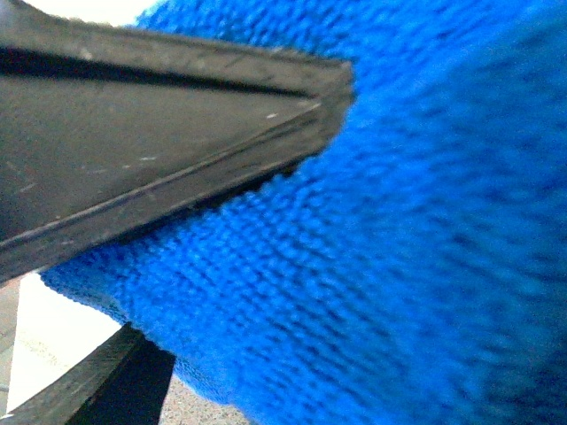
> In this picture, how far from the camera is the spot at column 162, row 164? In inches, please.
Around 2.4 inches.
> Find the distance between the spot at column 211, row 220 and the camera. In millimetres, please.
Around 62 millimetres.
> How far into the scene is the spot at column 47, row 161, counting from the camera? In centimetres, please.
Around 6.0 centimetres.
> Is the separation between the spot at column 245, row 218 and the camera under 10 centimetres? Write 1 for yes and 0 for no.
1
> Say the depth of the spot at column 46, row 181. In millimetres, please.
Around 60 millimetres.
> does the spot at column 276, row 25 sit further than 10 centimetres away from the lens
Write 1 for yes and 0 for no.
0
